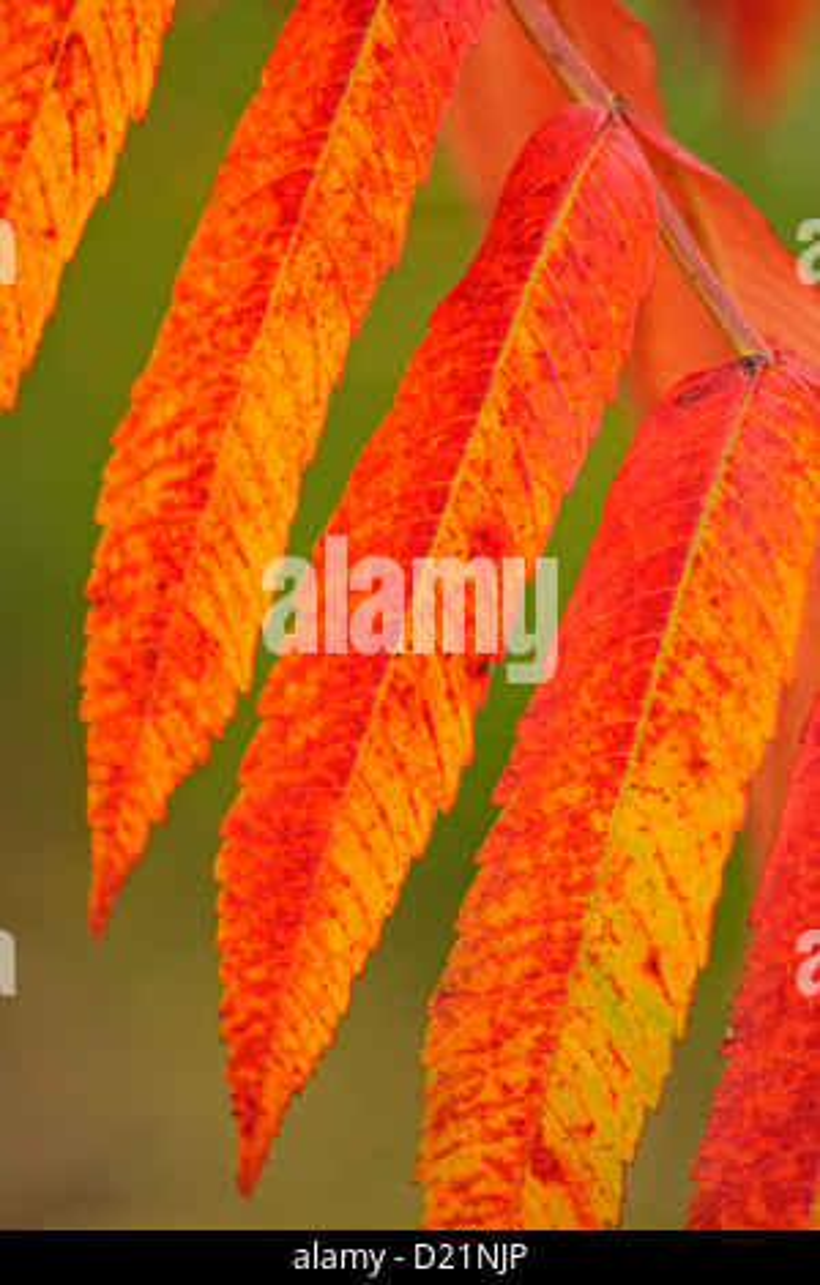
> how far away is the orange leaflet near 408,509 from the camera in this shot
16.5 centimeters or so.
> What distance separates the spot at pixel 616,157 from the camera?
17.4 centimeters or so.
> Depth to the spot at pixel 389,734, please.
Close to 16.4 centimeters.
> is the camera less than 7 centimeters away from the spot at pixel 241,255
No
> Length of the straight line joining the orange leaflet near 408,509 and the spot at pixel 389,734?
Around 1.9 centimeters, point to point.
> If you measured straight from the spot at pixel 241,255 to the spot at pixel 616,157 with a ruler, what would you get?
Approximately 3.6 centimeters.
